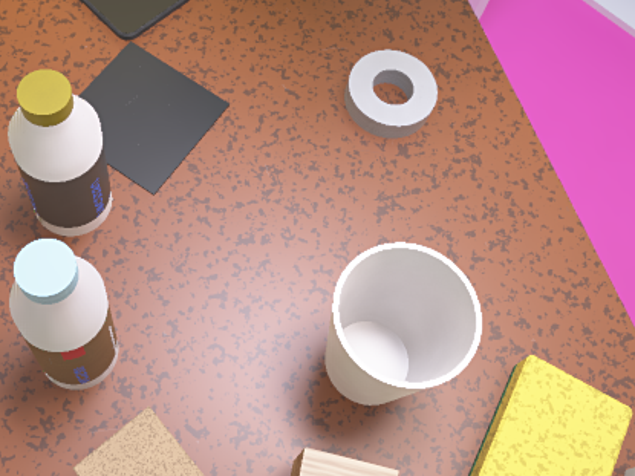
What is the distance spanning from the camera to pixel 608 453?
0.546 m

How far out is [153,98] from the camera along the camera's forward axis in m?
0.624

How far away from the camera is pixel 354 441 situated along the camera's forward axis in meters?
0.552

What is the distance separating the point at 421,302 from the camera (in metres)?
0.534

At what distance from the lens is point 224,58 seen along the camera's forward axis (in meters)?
0.650

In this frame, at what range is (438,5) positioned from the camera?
0.700m
